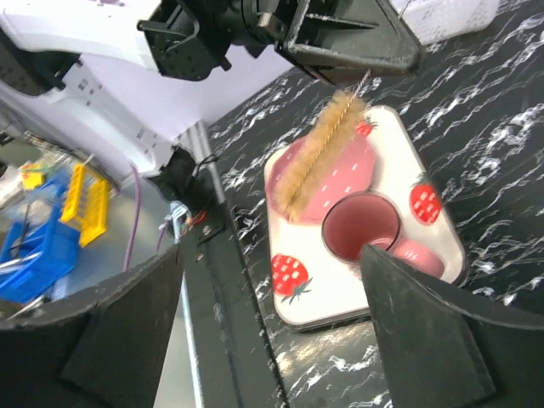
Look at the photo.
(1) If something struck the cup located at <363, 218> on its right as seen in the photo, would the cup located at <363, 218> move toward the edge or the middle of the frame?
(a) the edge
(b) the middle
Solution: (b) the middle
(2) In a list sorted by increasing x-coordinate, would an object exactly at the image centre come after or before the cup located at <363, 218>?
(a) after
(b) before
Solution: (b) before
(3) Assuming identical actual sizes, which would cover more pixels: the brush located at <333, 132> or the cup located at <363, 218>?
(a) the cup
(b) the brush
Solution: (b) the brush
